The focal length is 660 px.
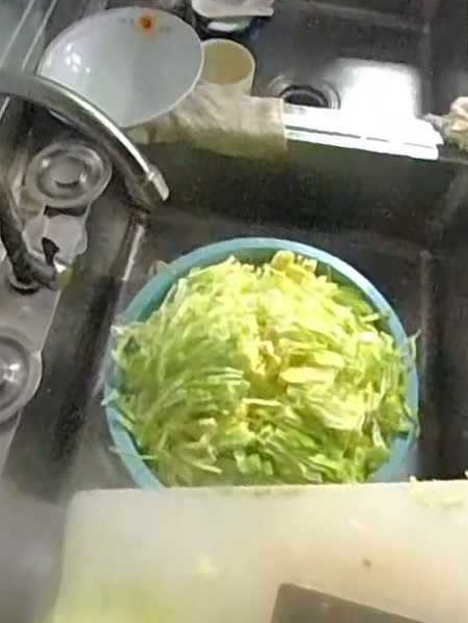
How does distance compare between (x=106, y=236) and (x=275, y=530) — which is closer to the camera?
(x=275, y=530)

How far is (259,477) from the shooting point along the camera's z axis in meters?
0.633

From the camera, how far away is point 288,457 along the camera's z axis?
61.2 centimetres

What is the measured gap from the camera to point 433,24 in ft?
3.094

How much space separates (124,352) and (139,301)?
0.223ft

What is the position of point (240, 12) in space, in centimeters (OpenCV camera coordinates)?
(0.8, -43.5, 91.4)

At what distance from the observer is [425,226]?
0.773m

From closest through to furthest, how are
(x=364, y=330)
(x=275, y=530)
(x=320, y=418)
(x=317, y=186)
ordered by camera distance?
(x=275, y=530) → (x=320, y=418) → (x=364, y=330) → (x=317, y=186)

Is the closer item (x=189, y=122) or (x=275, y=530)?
(x=275, y=530)

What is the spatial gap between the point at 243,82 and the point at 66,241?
1.342 ft

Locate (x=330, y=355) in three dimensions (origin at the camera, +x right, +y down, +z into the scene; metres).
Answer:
(0.090, 0.039, 0.623)

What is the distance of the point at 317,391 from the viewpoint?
1.979 ft

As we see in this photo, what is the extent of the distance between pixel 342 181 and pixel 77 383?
37.3cm

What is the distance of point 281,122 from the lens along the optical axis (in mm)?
672

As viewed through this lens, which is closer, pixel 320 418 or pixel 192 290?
pixel 320 418

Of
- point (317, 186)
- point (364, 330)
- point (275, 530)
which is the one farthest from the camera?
point (317, 186)

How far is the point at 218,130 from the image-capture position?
2.241 ft

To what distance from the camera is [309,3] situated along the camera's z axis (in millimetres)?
980

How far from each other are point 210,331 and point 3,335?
0.598ft

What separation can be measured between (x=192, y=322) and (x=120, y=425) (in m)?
0.118

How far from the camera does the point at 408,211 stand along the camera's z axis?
0.757 m

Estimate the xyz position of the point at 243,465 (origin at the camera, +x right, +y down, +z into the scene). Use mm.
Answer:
(9, 138, 627)

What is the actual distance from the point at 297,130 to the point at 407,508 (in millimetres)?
378
